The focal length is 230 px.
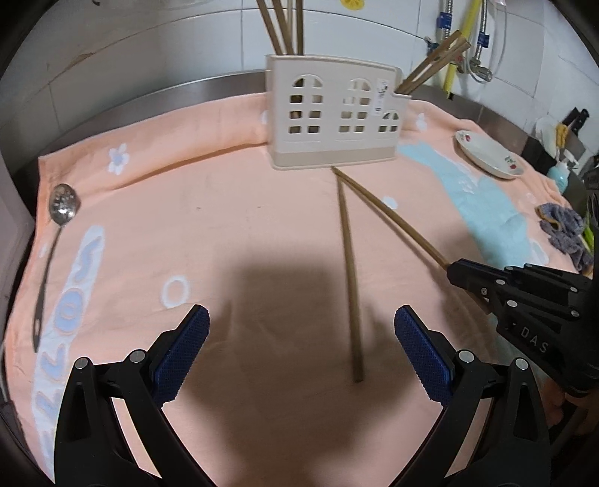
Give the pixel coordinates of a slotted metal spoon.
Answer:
[62, 206]

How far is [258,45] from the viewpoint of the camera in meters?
0.24

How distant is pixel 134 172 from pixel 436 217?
1.324ft

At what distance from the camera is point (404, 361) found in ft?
0.43

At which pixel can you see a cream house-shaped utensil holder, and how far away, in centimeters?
(333, 116), 23.9 centimeters

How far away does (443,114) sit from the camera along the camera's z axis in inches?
15.20

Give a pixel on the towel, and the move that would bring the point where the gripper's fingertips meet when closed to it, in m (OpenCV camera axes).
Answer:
[224,224], offset (-0.073, -0.052, 0.081)

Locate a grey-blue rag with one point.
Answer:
[565,228]

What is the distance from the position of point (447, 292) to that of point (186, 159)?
0.35 m

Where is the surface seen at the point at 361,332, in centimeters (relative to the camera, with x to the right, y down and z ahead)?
(4.2, 6.3, 14.8)

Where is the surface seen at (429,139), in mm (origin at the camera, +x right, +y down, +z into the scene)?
(272, -217, 400)

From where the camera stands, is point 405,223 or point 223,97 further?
point 223,97

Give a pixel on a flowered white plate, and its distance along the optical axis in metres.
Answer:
[490,153], 0.382 metres

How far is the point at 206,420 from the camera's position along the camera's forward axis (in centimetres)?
10.1

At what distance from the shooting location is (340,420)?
0.352ft

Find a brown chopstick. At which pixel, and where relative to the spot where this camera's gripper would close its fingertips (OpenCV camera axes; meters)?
(397, 218), offset (0.098, -0.059, 0.092)

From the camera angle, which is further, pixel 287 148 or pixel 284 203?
pixel 287 148

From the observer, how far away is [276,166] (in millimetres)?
280

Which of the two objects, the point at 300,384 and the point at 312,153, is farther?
the point at 312,153

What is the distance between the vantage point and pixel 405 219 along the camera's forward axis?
229 mm

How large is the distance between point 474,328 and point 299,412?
15.4 centimetres

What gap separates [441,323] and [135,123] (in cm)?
42.3

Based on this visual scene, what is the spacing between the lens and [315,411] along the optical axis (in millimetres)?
112
